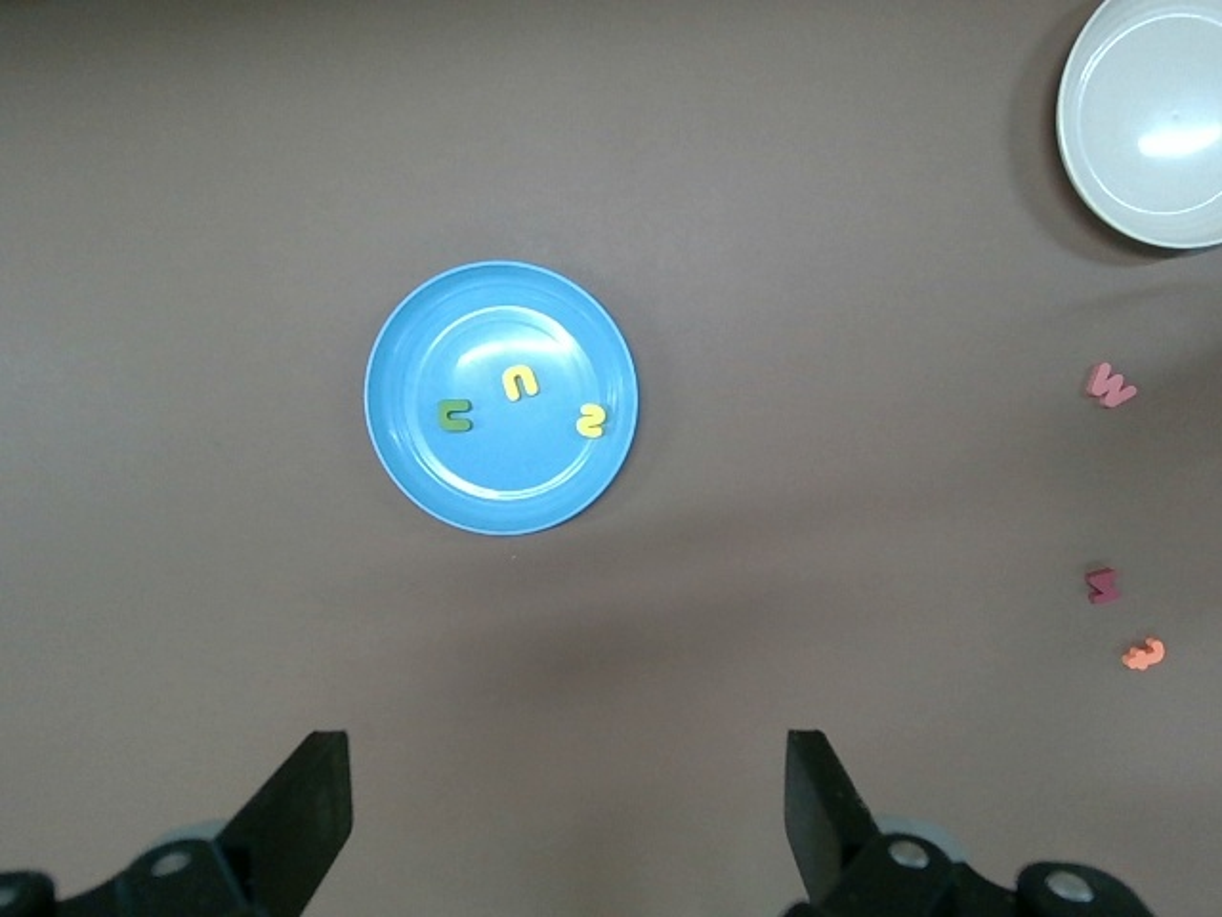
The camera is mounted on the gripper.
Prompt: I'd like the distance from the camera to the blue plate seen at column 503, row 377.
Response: ~0.549 m.

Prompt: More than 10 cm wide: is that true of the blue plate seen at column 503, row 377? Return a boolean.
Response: True

